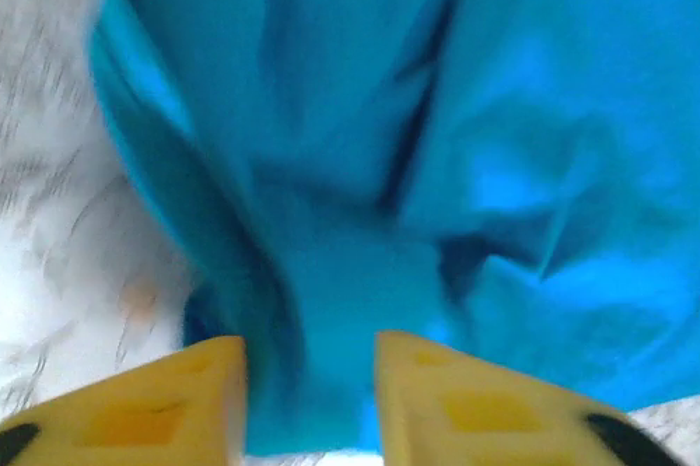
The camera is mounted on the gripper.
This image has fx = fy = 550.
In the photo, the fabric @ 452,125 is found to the right of the gripper.
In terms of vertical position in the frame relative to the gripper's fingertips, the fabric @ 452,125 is further up.
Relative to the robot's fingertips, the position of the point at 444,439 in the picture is lower.
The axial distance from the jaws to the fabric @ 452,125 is 5.1in.
